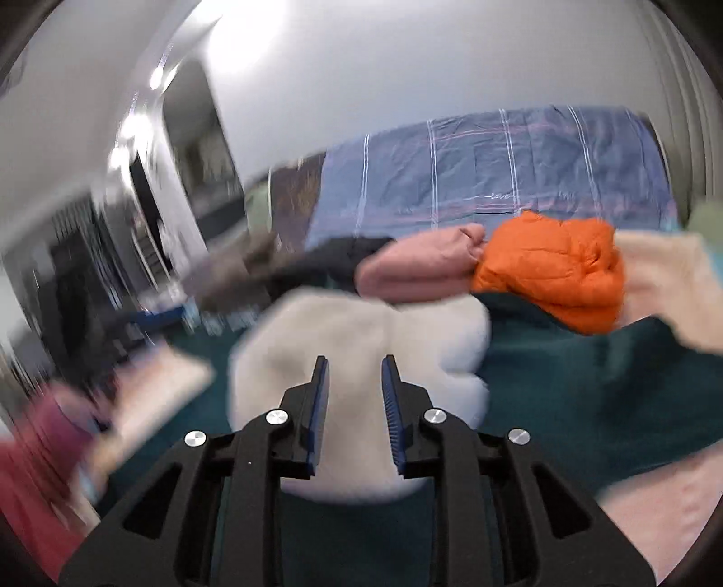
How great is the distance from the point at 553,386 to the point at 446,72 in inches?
49.48

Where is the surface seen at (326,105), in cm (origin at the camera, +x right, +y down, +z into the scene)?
(-16.4, -100.0, 122.6)

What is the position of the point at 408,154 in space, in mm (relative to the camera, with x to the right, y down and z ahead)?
(205, -568, 1014)

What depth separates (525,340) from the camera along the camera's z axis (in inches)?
10.66

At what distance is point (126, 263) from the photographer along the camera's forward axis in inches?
113.49

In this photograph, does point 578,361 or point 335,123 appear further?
point 335,123

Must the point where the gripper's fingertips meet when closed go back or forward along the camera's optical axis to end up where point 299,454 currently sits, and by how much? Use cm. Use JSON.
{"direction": "back", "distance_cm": 6.1}

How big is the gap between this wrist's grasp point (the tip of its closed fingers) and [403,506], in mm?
152

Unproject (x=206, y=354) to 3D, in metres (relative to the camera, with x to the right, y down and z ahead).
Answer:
(-0.310, 0.123, 0.502)

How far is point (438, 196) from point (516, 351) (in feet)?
2.662

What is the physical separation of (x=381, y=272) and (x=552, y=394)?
323 mm

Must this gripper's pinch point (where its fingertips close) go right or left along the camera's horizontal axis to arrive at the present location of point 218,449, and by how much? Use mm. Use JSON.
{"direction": "left", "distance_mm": 42}

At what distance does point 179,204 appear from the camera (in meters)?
2.645

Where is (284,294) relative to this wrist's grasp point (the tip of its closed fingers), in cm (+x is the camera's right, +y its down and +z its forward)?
(-15.0, -3.7, 42.6)

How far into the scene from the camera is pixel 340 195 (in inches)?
46.34

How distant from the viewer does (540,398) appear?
0.696ft

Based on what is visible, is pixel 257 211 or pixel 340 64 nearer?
pixel 340 64

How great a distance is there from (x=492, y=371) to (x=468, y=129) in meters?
0.980

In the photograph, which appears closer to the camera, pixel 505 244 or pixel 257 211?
pixel 505 244

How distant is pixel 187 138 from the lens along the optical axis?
2353 millimetres

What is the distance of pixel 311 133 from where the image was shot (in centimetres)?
134.9

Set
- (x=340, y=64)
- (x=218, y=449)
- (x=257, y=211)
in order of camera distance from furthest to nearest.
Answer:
1. (x=257, y=211)
2. (x=340, y=64)
3. (x=218, y=449)

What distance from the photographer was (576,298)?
0.257 m

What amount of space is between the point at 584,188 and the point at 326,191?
42.10 inches

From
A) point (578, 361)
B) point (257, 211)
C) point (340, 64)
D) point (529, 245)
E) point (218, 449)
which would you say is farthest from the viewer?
point (257, 211)

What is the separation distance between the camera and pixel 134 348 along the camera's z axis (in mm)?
188

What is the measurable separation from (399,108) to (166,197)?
2.962 metres
